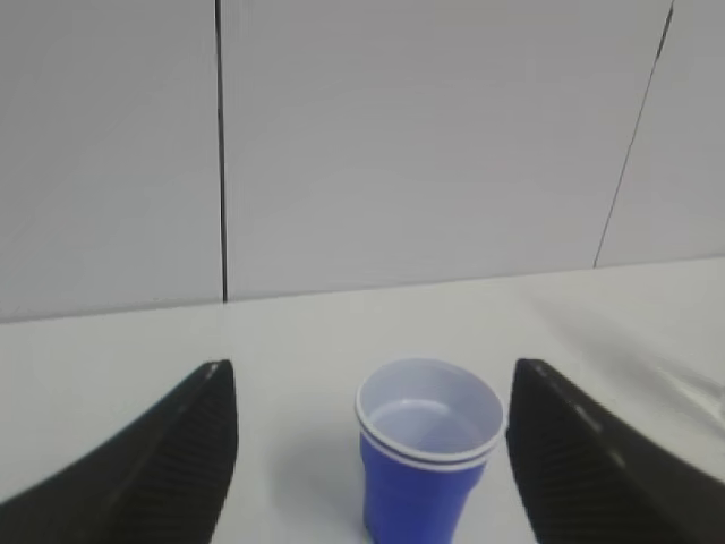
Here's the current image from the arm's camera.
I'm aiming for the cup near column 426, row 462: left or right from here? Right.
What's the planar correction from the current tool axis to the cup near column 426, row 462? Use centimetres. Right by 2.5 cm and down by 9.6 cm.
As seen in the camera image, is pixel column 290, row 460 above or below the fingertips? Below.
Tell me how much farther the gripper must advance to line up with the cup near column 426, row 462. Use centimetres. 9.0 cm.
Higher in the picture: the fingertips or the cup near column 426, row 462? The fingertips.
